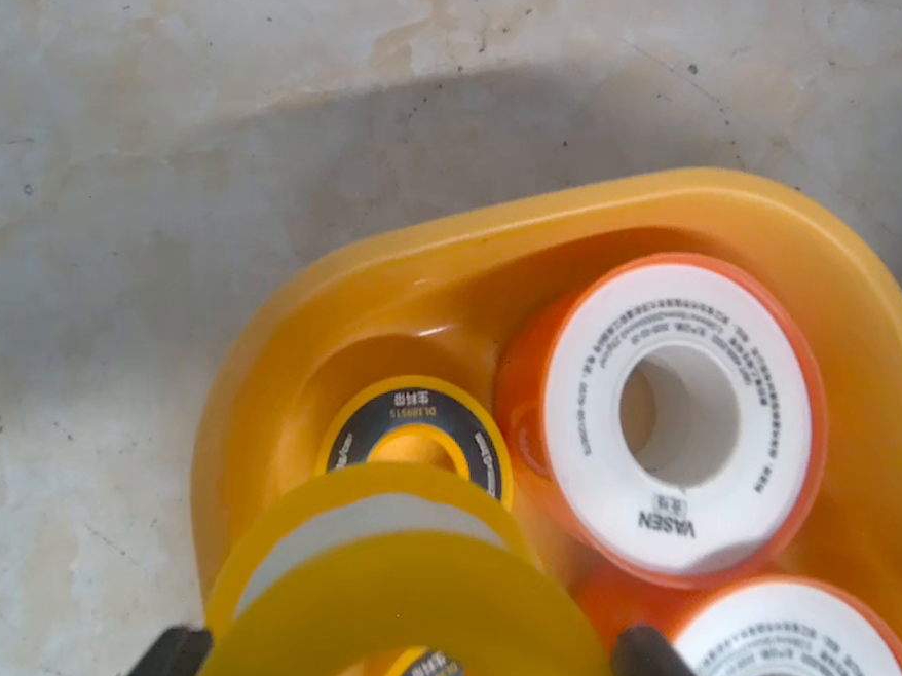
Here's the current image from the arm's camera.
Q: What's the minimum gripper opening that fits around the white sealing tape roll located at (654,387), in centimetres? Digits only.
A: 7.3
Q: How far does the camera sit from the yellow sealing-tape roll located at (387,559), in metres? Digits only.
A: 0.079
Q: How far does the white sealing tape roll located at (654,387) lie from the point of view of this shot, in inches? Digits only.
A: 7.4
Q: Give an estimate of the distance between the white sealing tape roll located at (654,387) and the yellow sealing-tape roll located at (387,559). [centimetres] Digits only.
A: 12.8
